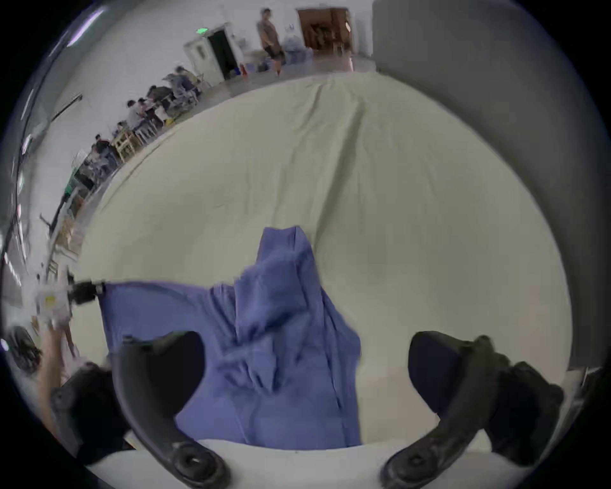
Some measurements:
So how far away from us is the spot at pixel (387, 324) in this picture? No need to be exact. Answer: 7 in
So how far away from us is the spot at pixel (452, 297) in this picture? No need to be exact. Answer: 7 in
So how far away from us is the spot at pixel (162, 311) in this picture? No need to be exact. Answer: 9 in
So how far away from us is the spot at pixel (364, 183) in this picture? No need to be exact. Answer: 10 in
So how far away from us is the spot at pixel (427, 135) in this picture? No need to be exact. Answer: 12 in
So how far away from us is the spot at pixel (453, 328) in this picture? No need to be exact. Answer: 6 in
